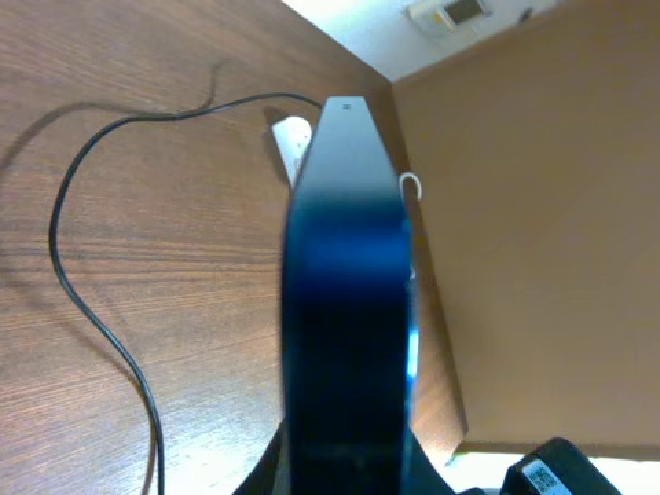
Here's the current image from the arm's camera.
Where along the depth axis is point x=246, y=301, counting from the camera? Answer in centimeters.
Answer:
roughly 47.5 cm
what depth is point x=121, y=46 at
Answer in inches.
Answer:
roughly 16.5 in
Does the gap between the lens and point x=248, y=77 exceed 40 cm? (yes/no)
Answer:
yes
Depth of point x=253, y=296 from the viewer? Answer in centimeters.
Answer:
roughly 48.7 cm
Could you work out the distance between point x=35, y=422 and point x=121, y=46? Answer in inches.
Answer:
roughly 12.8 in
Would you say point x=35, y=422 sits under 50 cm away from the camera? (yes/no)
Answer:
yes
